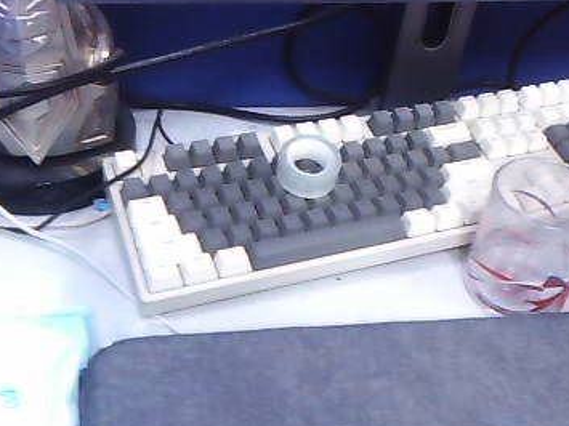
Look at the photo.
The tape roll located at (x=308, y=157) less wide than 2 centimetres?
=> No
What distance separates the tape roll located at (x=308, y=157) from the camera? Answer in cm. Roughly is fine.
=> 54 centimetres, roughly.
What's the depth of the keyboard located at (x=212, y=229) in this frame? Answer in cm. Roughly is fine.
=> The keyboard located at (x=212, y=229) sits about 50 centimetres away.
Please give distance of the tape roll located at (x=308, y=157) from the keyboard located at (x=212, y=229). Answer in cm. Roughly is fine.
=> It comes to 9 centimetres.
